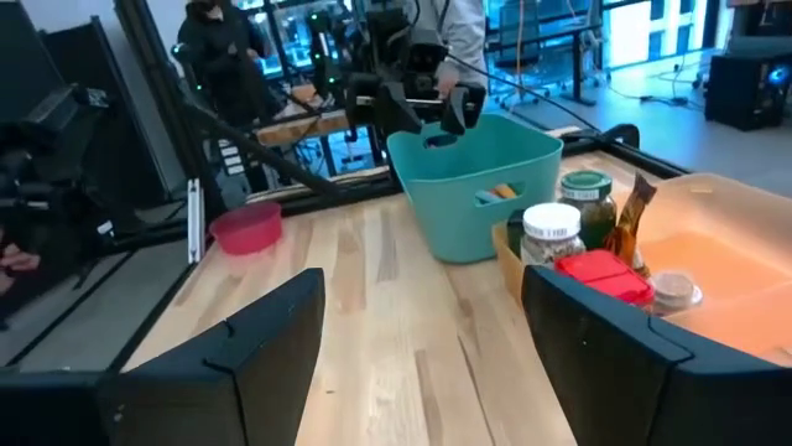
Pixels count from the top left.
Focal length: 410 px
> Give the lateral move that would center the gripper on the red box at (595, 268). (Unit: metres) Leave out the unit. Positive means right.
0.14
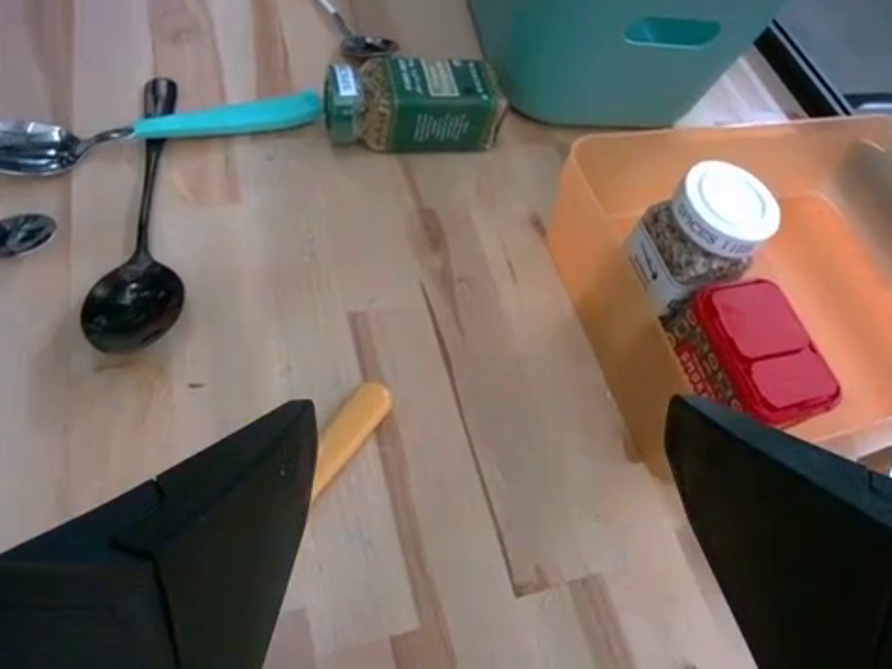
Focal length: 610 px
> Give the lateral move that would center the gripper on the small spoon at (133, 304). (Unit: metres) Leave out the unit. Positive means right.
-0.15
